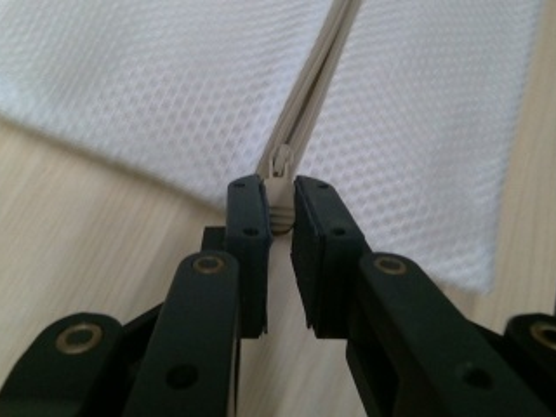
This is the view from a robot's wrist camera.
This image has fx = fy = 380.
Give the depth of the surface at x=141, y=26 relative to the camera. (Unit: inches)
5.4 in
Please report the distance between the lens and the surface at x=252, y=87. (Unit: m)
0.141 m
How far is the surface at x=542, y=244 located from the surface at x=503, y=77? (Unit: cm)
7.4 cm
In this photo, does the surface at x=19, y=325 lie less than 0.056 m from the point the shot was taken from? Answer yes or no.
No
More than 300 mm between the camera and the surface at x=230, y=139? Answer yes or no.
No
